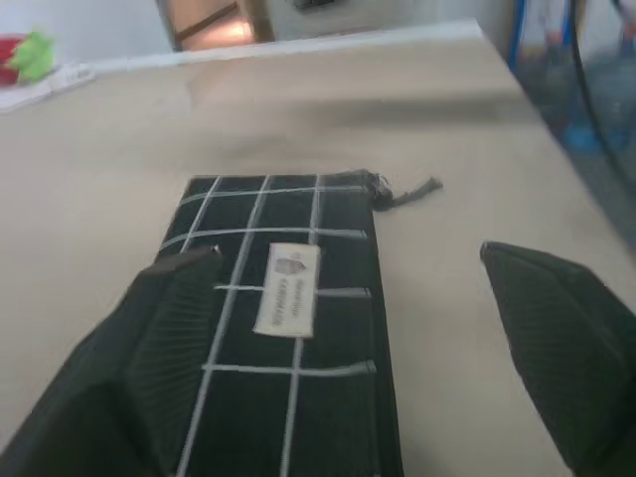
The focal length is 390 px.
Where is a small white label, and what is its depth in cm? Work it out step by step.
Pixel: (286, 288)
Opposite edges: (263, 287), (315, 293)
Size in pixels = √((315 − 263)² + (293 − 287)²) = 52 px
Actual size ≈ 2.4 cm
Distance from the camera = focal length × actual size / size in pixels = 390 × 2.4 / 52 = 18.0 cm
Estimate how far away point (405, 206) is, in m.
0.234
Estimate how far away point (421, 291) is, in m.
0.182
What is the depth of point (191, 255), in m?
0.087
